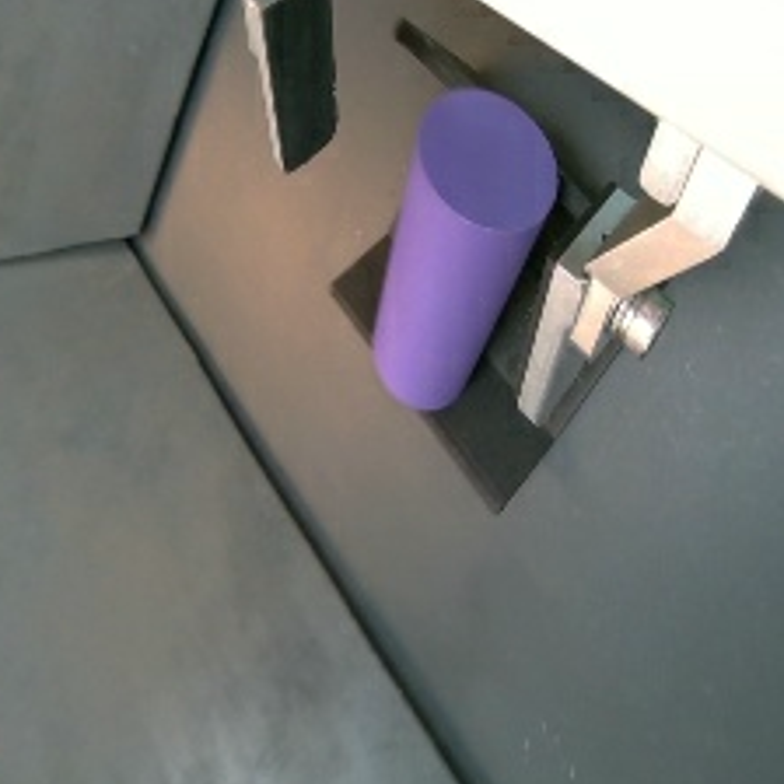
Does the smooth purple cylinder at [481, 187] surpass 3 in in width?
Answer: No
